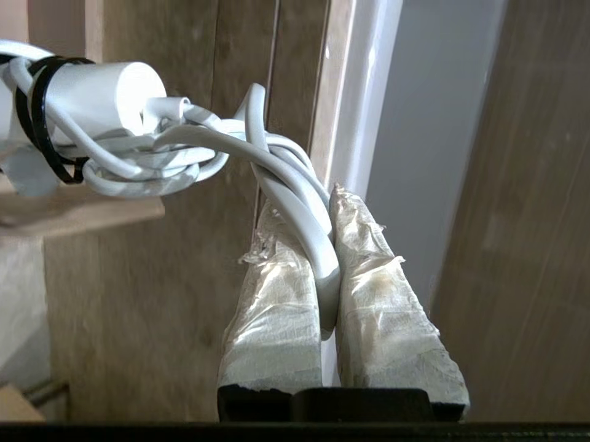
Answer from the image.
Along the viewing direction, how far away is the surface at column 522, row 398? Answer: About 1.162 meters.
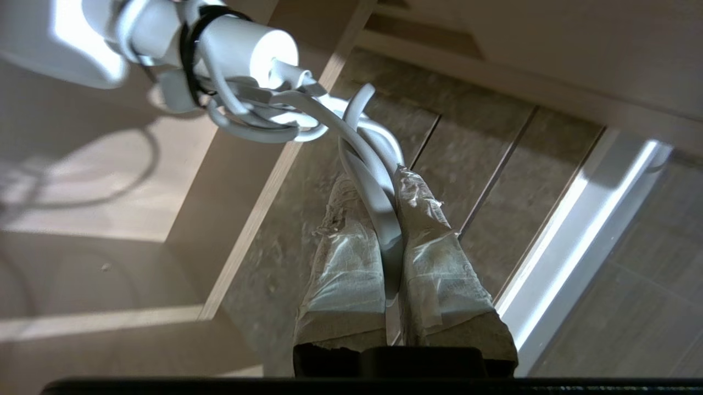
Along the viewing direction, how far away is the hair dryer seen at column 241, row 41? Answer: About 0.197 meters.
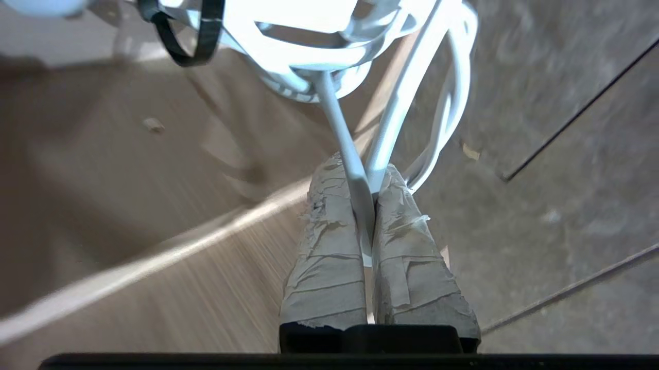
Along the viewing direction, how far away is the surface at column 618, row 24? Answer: About 0.181 meters.
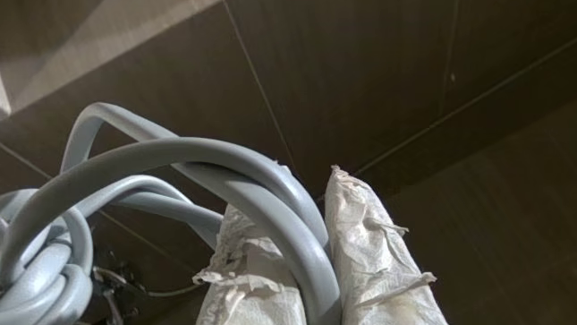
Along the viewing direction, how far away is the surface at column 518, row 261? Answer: About 1.305 meters.
